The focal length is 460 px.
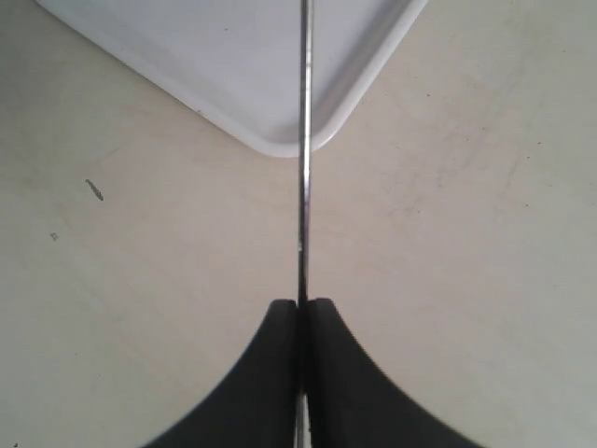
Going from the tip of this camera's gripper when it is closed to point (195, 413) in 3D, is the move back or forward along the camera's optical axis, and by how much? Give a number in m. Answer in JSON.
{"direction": "back", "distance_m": 0.051}

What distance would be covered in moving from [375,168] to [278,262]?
2.63 inches

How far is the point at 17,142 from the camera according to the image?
0.813 feet

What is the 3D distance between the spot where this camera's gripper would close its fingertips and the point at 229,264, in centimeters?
11.7

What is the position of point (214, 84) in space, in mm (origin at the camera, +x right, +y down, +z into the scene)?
(-43, -63, 237)

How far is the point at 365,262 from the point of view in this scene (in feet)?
0.733

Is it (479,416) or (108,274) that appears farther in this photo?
(108,274)

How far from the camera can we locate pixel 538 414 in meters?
0.211

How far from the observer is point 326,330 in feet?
0.320

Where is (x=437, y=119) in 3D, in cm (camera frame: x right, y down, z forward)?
(6.9, -4.2, 22.5)

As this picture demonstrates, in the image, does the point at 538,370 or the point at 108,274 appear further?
the point at 108,274

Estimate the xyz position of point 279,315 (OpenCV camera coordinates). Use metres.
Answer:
(-0.004, 0.025, 0.106)

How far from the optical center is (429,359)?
0.217 metres

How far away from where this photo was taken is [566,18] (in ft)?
0.731

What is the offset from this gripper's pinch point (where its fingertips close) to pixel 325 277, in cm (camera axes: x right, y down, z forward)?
(1.2, 0.1, 10.5)

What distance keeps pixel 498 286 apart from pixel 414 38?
0.414 feet

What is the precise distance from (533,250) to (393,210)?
0.218 ft

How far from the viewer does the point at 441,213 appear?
221 mm

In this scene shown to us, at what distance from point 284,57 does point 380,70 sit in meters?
0.048

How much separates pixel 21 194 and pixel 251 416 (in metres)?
0.228

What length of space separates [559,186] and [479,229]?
0.041m

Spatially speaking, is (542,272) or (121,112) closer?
(542,272)

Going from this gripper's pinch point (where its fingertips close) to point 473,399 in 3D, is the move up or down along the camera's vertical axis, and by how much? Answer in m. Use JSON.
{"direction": "down", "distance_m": 0.055}

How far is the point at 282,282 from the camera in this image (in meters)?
0.227

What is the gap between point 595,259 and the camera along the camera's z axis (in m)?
0.213
